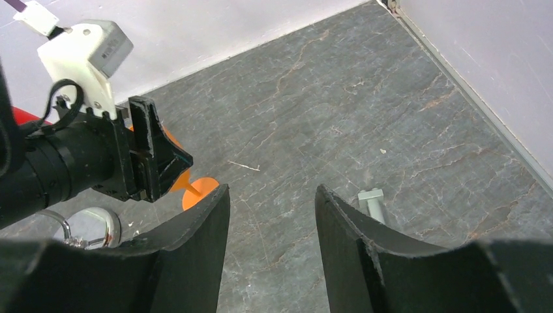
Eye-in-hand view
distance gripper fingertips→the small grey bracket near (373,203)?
10.2 inches
